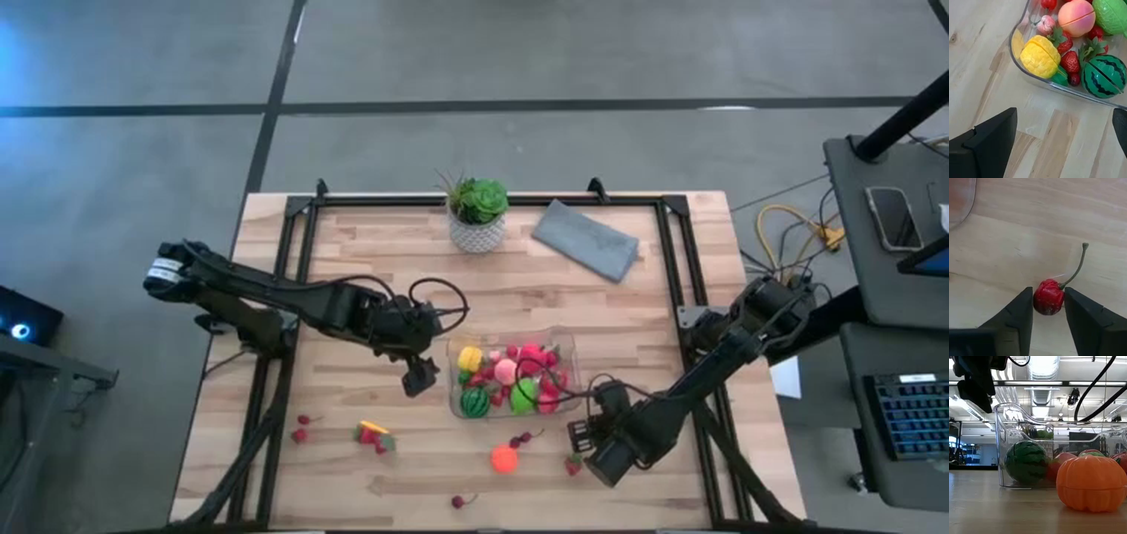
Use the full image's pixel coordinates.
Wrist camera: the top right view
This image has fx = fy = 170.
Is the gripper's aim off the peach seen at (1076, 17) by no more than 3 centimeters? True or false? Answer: false
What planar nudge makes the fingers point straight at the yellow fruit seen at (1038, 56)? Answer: left by 2.5 centimeters, up by 1.6 centimeters
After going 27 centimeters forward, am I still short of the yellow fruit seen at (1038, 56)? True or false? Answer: false
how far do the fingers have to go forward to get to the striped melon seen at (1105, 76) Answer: 11.4 centimeters
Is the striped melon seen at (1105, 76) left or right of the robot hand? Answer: right
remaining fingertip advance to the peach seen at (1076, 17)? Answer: 15.1 centimeters
